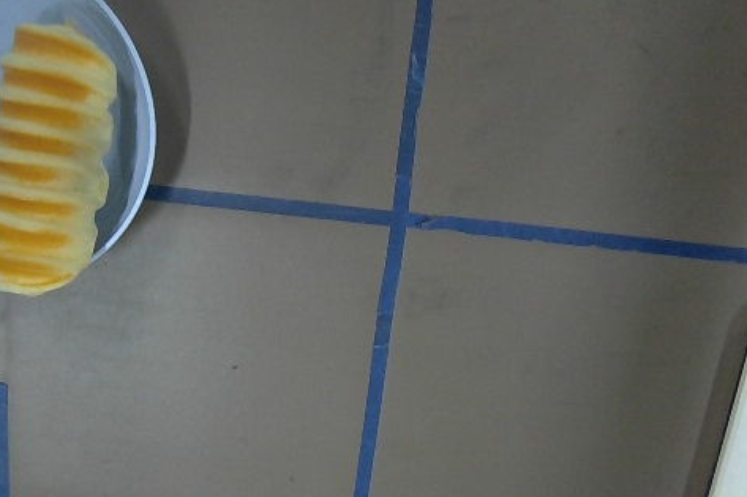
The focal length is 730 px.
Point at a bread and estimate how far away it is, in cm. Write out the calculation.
Pixel: (46, 183)
Endpoints: (30, 294), (67, 25)
Size in the image = √((67 - 30)² + (294 - 25)²) = 272 px
Physical size ≈ 14.9 cm
Depth = focal length · physical size / size in the image = 730 · 14.9 / 272 = 40.0 cm
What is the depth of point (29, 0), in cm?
41.6
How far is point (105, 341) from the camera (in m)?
0.476
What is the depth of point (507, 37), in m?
0.424
